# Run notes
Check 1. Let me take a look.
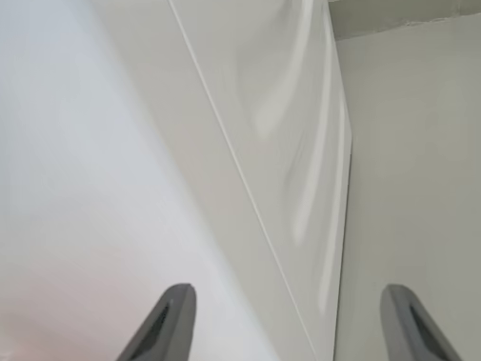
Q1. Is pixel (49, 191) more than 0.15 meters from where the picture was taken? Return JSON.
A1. {"value": true}

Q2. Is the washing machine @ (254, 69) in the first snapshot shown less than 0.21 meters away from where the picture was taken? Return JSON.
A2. {"value": false}

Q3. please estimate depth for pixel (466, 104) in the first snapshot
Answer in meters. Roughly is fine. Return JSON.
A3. {"value_m": 0.74}

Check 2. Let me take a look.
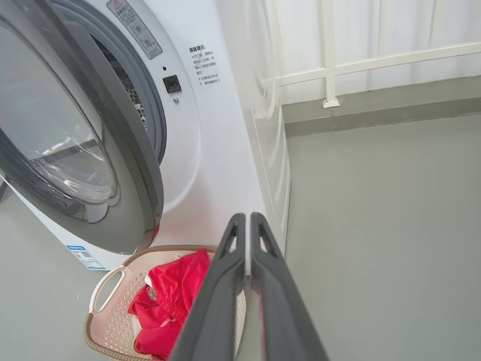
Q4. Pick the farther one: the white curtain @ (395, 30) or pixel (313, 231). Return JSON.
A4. {"value": "white curtain @ (395, 30)"}

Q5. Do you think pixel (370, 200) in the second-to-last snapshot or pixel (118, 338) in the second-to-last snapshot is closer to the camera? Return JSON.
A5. {"value": "pixel (118, 338) in the second-to-last snapshot"}

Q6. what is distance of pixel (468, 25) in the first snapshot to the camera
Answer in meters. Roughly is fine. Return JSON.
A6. {"value_m": 0.93}

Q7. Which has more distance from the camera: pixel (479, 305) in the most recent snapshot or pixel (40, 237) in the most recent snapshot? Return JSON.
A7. {"value": "pixel (40, 237) in the most recent snapshot"}

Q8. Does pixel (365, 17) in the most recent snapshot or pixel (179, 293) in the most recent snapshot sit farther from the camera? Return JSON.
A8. {"value": "pixel (365, 17) in the most recent snapshot"}

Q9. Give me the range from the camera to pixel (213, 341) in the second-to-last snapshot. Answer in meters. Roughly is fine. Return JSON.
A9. {"value_m": 0.29}

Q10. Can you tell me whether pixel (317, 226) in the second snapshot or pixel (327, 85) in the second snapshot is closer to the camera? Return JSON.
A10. {"value": "pixel (317, 226) in the second snapshot"}

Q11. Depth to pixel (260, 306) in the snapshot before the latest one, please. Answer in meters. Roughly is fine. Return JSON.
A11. {"value_m": 0.28}

